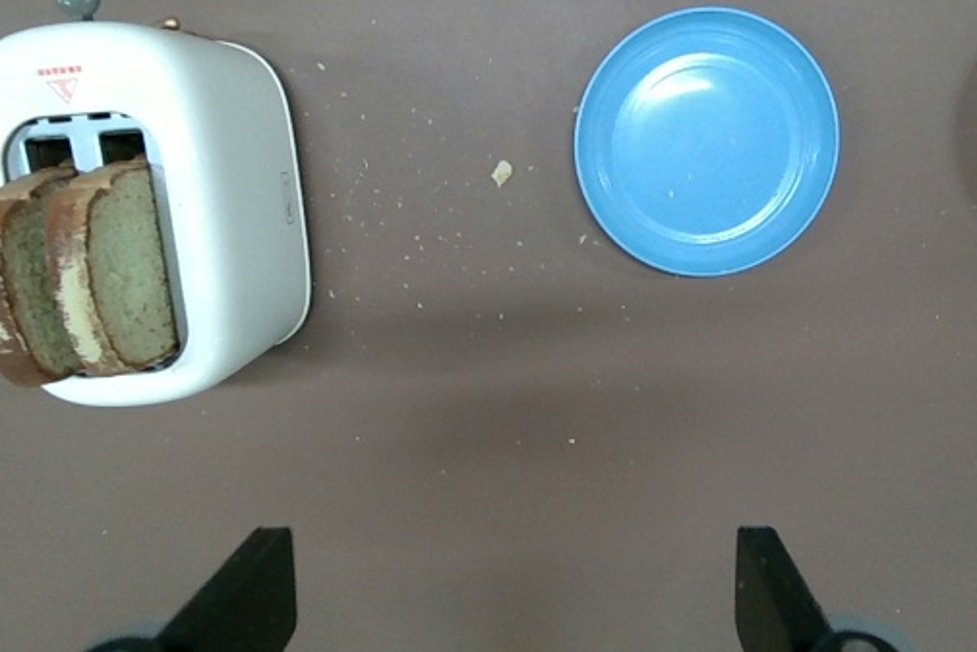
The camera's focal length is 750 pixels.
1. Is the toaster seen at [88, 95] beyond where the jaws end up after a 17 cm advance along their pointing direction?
yes
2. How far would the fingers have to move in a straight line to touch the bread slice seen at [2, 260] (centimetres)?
about 33.0 cm
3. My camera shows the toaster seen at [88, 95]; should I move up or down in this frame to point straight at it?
up
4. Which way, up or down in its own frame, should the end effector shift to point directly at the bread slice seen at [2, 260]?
up
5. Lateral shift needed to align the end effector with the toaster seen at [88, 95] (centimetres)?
left by 25.4 cm
